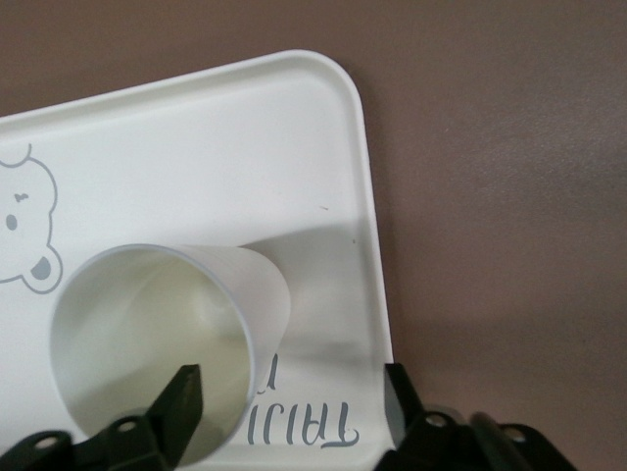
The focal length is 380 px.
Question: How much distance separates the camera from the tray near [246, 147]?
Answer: 0.199 meters

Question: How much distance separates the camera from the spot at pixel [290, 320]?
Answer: 0.202 meters

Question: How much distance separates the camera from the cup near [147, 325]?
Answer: 0.172 meters

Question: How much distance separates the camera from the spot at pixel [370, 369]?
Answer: 0.195 meters

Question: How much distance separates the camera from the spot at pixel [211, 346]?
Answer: 0.199 meters

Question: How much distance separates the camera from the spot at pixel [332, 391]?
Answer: 0.201 meters

